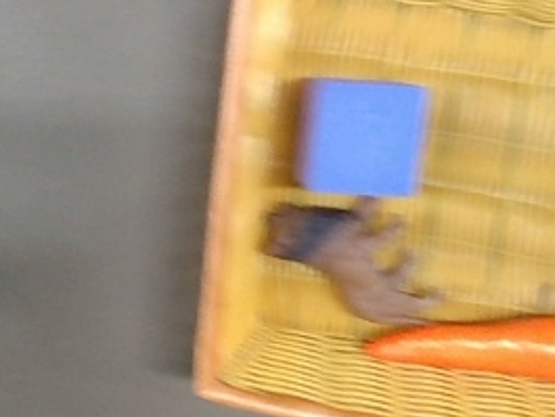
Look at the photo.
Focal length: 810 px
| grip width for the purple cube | 68 mm |
